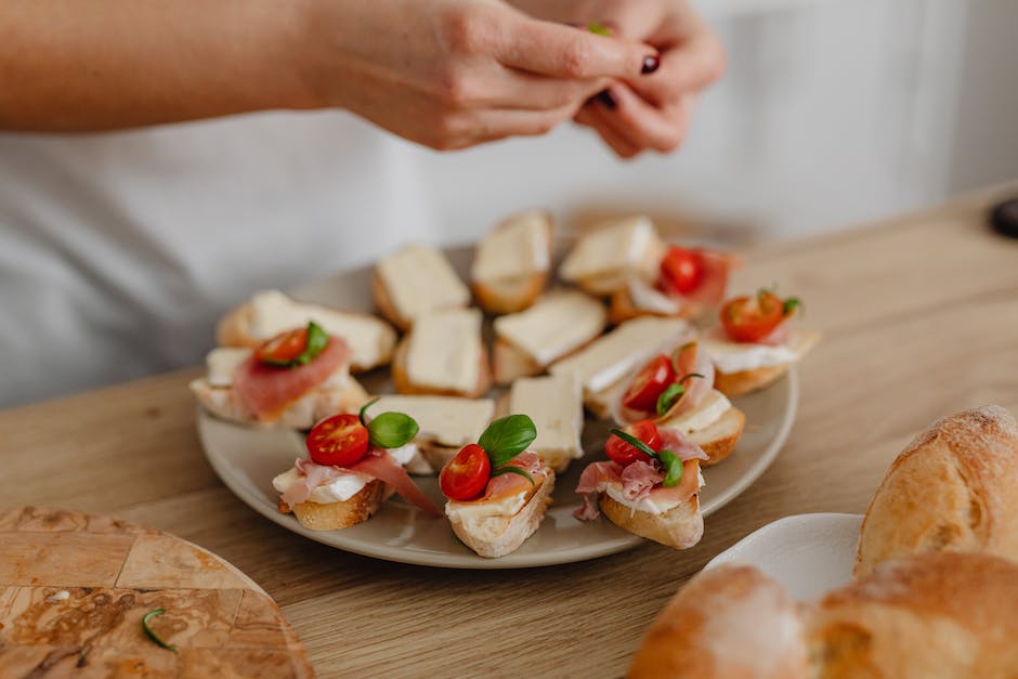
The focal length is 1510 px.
| more distant of the sliced cherry tomato at <753, 316> / the white ceramic plate at <435, 534> | The sliced cherry tomato |
| distance from the sliced cherry tomato at <753, 316> to the prosciutto slice at <286, 380> | 223mm |
| sensor-to-prosciutto slice at <286, 380> distance | 705mm |
| distance camera to the point at <723, 363> | 696mm |
